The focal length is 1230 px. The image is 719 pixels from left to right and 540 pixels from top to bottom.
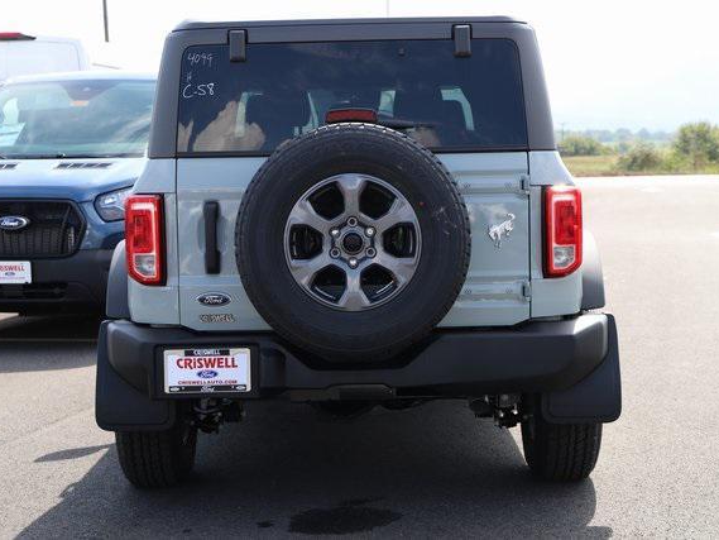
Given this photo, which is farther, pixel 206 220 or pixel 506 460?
pixel 506 460

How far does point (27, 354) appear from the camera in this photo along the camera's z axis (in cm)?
869

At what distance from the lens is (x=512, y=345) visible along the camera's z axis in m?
4.49

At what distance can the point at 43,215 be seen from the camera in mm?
8603

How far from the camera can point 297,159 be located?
423 centimetres

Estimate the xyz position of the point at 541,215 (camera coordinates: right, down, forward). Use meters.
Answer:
(0.68, -0.20, 4.59)

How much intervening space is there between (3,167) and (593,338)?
5.71m

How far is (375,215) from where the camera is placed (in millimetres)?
4313

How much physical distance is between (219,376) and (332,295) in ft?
1.79

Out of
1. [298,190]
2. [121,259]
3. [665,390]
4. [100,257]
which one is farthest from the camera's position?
[100,257]

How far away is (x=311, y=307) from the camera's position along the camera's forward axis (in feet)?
13.9

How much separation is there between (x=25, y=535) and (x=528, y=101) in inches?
98.0

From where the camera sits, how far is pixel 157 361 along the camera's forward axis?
4519mm

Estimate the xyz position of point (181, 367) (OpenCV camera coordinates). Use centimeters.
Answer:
(-65, 36, 450)

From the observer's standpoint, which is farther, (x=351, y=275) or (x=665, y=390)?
(x=665, y=390)

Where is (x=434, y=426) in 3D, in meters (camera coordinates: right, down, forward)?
(0.38, 0.81, 6.32)

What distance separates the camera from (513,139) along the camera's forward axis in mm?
4613

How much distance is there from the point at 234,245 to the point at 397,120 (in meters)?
0.81

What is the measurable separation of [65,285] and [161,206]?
421 centimetres

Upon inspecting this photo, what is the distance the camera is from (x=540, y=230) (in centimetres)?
460

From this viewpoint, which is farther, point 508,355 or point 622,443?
point 622,443

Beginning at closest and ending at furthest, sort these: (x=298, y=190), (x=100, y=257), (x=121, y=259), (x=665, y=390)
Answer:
(x=298, y=190), (x=121, y=259), (x=665, y=390), (x=100, y=257)

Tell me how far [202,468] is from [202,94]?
1786 mm
